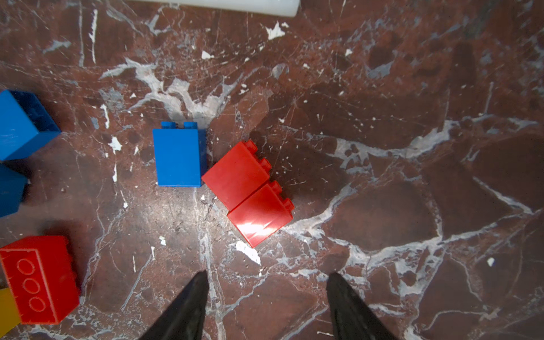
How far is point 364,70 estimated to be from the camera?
0.134m

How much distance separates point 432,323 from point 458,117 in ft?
0.556

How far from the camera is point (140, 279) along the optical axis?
173 mm

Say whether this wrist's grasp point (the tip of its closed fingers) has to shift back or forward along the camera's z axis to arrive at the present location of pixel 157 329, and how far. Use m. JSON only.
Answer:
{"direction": "back", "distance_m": 0.033}

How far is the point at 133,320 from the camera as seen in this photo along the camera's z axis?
18.2 cm

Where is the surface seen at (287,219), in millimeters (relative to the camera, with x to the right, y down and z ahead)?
(16, 34, 141)

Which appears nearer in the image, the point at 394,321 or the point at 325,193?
the point at 325,193

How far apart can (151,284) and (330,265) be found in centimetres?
16.1

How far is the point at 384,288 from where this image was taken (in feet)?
0.550

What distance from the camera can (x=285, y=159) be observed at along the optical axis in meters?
0.148

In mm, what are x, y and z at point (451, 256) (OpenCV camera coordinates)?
(156, 67, 160)

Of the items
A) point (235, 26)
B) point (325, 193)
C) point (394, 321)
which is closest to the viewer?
point (235, 26)

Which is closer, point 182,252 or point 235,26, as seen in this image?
point 235,26

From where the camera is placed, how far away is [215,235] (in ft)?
0.532

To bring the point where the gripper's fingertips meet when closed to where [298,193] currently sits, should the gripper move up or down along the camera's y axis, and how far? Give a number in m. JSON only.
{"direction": "up", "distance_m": 0.033}

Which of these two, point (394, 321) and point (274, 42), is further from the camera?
point (394, 321)

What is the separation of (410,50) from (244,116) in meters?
0.123

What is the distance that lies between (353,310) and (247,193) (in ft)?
0.290

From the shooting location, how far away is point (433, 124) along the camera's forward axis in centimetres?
14.0

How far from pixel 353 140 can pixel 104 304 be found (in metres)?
0.259

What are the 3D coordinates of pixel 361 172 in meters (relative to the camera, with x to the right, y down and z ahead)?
(0.074, 0.002, 0.148)

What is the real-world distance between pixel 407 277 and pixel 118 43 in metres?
0.284

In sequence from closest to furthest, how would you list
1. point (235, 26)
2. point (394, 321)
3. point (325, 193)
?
point (235, 26) < point (325, 193) < point (394, 321)

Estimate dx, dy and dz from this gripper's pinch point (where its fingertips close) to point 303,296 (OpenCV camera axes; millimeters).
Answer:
(33, 55, 76)

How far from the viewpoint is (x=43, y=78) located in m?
0.140

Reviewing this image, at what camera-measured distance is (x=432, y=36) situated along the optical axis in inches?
5.06

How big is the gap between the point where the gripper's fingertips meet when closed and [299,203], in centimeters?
7.0
